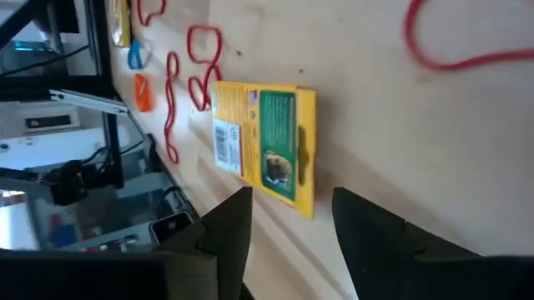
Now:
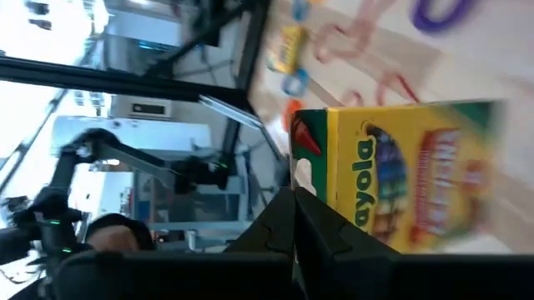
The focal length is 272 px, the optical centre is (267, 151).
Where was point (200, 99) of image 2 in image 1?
[51, 94]
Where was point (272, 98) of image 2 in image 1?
[126, 78]
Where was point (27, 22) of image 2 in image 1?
out of view
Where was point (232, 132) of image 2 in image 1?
[107, 125]
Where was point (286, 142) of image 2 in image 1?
[146, 122]
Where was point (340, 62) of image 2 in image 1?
[156, 24]
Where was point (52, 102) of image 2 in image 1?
out of view
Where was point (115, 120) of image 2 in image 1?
[2, 142]
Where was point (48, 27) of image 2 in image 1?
out of view
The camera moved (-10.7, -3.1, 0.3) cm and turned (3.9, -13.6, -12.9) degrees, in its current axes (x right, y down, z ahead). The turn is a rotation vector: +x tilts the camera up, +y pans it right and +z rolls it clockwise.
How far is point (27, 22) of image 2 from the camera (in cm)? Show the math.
Match in image 1: out of view, so can't triangulate
Estimated depth: about 349.1 cm
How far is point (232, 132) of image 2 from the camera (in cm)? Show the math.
Match in image 1: (107, 125)
Lens distortion: small
With the camera's turn undone = (107, 125) rotated by (-3.9, 13.6, 12.9) degrees = (191, 121)
Parallax in x = 191 - 232 = -41 px
Pixels from centre = 191 - 267 = -76 px
Depth = (focal length * move right - pixels from centre * move ahead) / parallax = (272 * (-10.7) - (-76) * 0.3) / (-41) = (-2910.4 - (-22.8)) / (-41) = -2887.6 / (-41) = 70.4 cm
